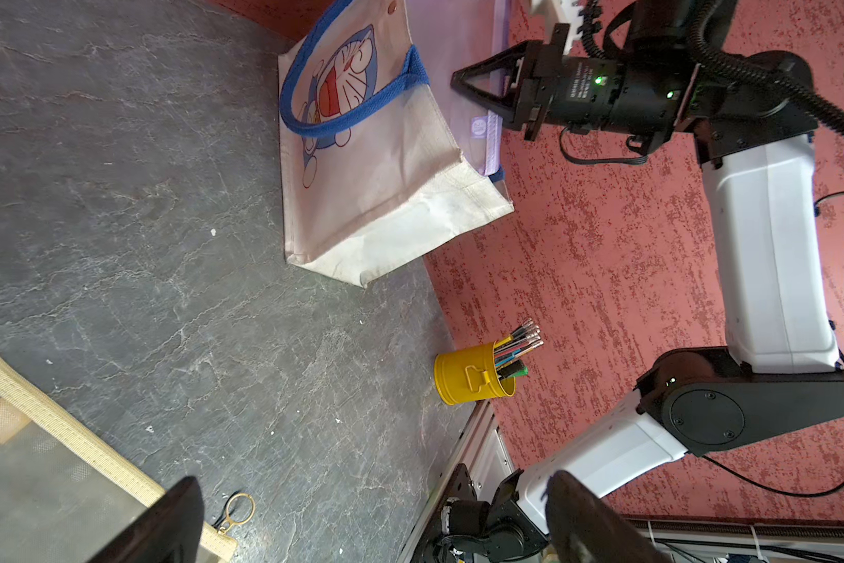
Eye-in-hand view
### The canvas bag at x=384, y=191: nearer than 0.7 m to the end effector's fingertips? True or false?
true

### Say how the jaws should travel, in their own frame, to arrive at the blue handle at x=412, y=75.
right by 0.032 m, then up by 0.110 m, then forward by 0.295 m

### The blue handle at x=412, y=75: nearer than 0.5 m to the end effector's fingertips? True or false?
true

